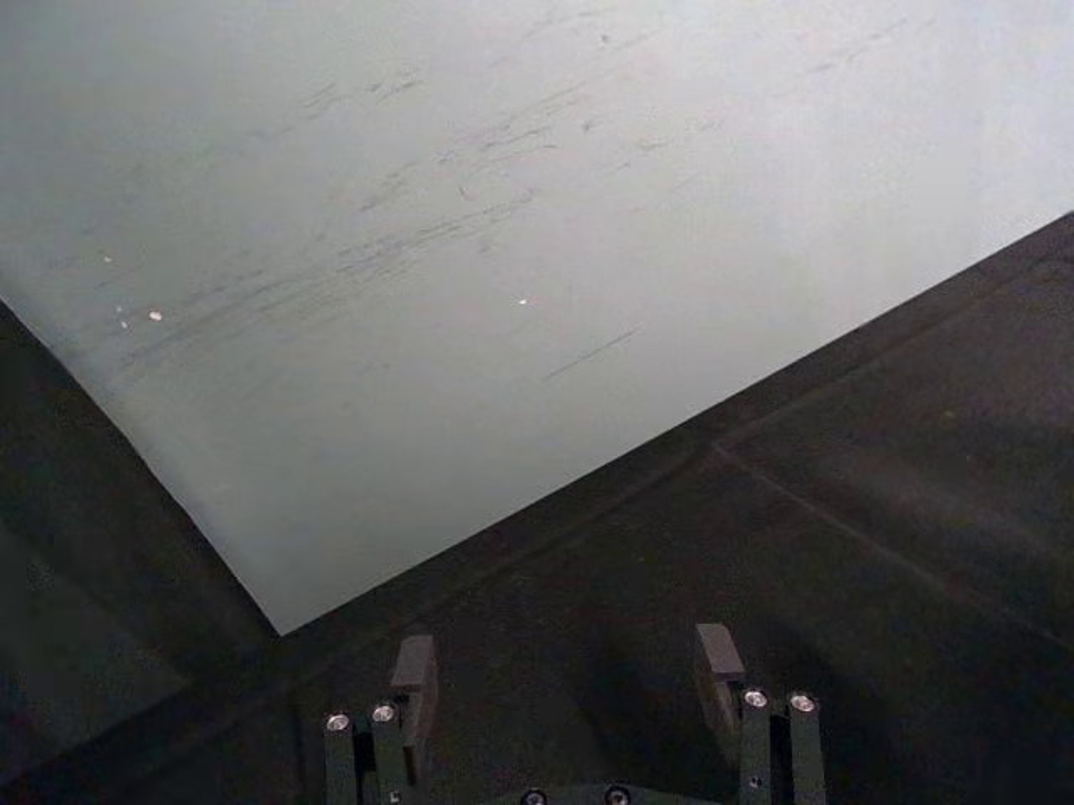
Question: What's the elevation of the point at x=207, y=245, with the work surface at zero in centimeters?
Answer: about 15.2cm

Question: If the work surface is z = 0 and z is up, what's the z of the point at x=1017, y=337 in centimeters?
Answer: about 0.0cm

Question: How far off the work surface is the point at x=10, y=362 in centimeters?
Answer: about 13.8cm

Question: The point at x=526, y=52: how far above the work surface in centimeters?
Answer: about 19.6cm

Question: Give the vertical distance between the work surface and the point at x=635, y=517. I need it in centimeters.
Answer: about 0.0cm

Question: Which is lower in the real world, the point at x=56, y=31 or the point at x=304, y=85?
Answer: the point at x=304, y=85

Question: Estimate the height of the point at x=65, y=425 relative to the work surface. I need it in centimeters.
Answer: about 7.6cm

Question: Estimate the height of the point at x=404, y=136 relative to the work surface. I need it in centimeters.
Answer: about 17.0cm

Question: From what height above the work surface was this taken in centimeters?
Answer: about 27.9cm

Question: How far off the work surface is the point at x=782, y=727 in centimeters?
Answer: about 12.8cm

